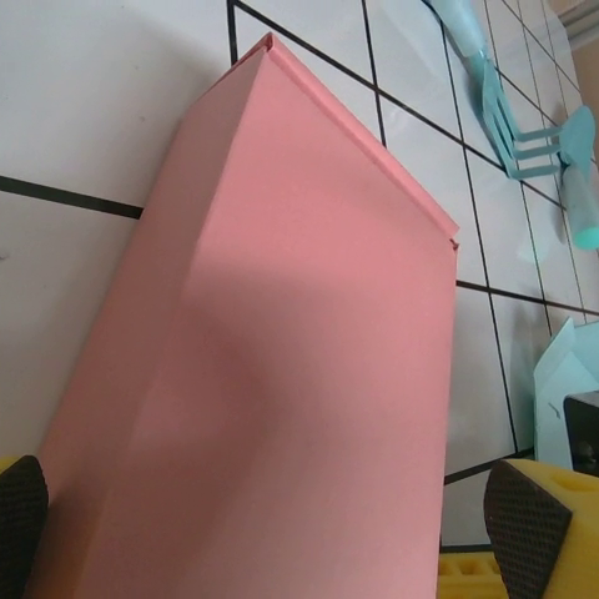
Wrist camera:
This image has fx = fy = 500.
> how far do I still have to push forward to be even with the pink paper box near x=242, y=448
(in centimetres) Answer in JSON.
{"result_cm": 0.8}
